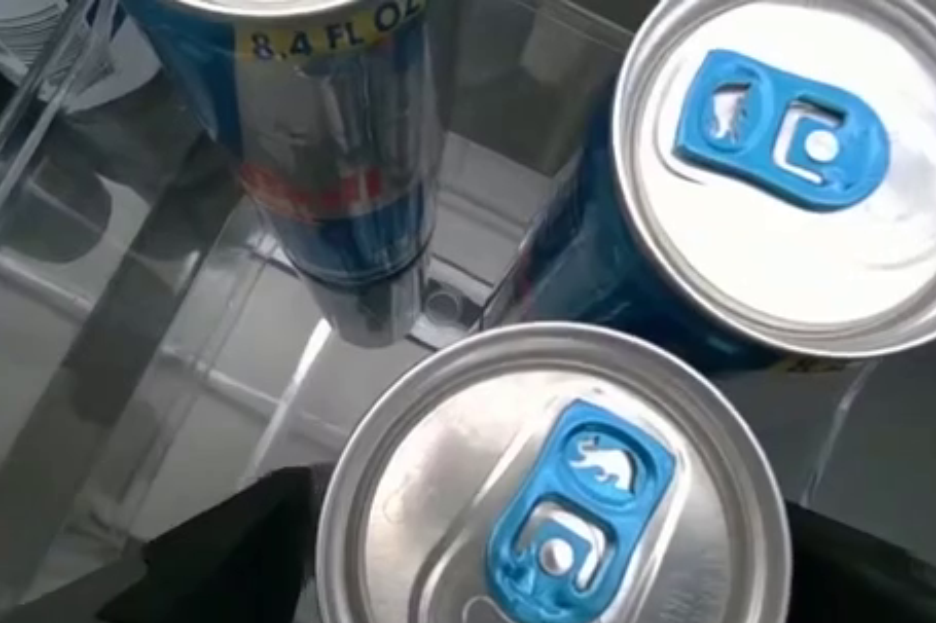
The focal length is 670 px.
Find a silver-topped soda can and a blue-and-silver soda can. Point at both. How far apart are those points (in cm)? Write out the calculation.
Silver-topped soda can: at (556, 562), depth ≈ 6.9 cm
Blue-and-silver soda can: at (786, 223), depth ≈ 8.1 cm
Gap in the image plane ≈ 4.9 cm
Depth gap = 8.1 - 6.9 = 1.2 cm
Distance = √(gap in the image plane² + depth gap²) = √(4.9² + 1.2²) = 5.0 cm
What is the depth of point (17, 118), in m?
0.22
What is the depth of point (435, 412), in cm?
7.6
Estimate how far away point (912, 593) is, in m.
0.06
